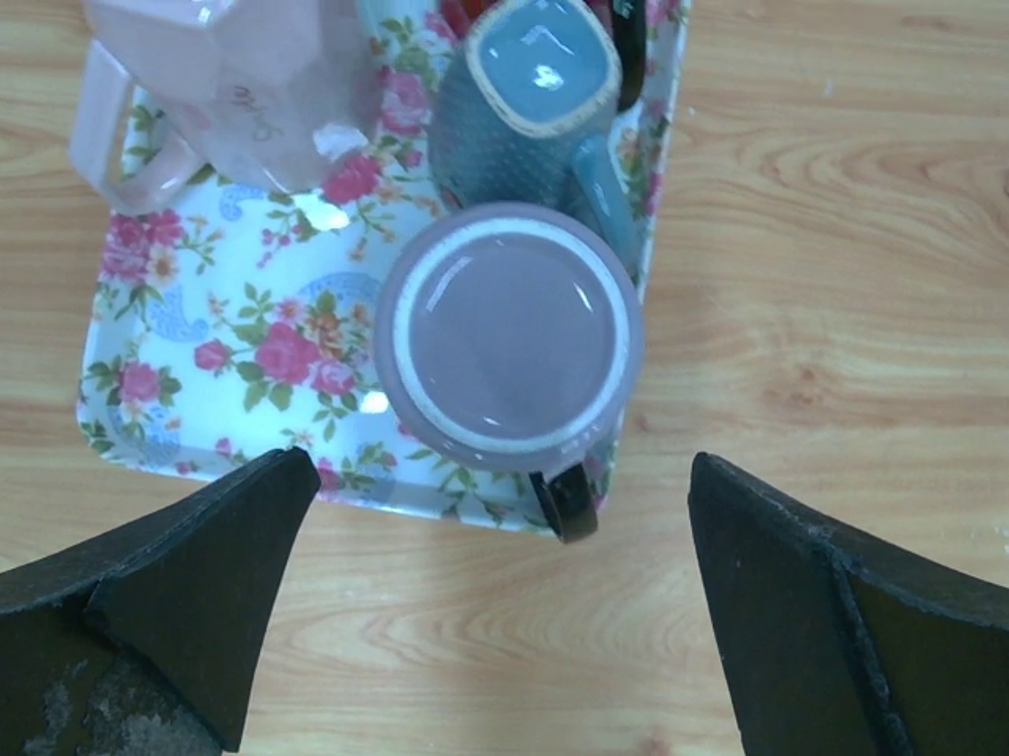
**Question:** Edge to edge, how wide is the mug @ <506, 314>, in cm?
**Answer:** about 7.8 centimetres

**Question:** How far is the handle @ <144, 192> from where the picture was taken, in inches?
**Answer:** about 10.2 inches

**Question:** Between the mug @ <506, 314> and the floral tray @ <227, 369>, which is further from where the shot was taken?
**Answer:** the floral tray

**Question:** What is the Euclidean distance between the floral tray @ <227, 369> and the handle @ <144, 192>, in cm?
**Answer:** about 7.4 centimetres

